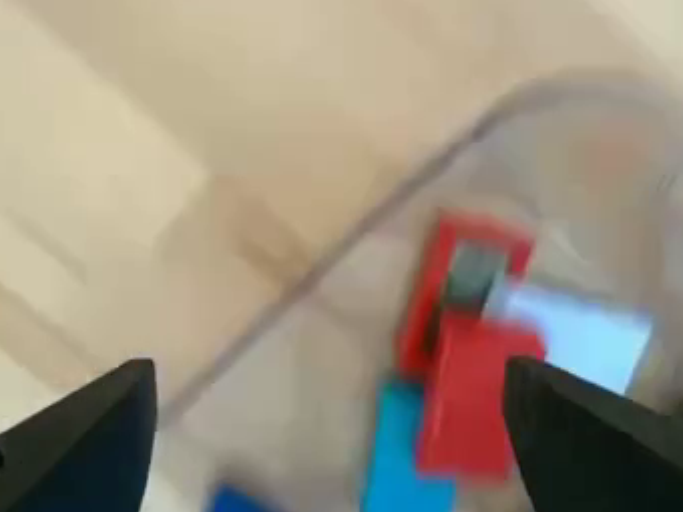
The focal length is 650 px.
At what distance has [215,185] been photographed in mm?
255

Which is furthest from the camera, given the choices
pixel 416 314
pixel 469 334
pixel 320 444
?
pixel 320 444

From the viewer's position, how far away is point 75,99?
246 millimetres

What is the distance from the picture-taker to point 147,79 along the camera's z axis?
24.6 cm

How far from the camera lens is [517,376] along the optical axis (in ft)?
0.343

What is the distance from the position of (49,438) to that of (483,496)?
0.828 ft

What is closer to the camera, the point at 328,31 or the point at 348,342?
the point at 328,31

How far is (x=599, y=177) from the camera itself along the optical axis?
0.862 ft

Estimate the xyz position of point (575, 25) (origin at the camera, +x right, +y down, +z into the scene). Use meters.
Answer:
(0.085, -0.085, 0.251)

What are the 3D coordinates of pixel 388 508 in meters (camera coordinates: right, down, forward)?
(0.019, 0.103, 0.265)

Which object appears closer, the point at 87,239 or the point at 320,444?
the point at 87,239

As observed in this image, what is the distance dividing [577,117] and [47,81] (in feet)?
0.667

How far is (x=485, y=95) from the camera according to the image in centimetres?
25.4

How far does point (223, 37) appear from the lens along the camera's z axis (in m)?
0.244

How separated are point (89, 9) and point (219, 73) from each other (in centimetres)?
5.4

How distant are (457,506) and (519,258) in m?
0.117

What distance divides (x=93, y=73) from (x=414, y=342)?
16.1 cm

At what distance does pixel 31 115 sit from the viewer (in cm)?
24.6

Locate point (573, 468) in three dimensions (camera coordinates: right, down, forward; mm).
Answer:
(30, 28, 88)

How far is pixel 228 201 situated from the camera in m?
0.257

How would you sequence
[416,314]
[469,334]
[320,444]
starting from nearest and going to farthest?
[469,334] < [416,314] < [320,444]

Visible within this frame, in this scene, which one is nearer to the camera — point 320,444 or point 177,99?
point 177,99

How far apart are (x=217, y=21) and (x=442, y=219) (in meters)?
0.114
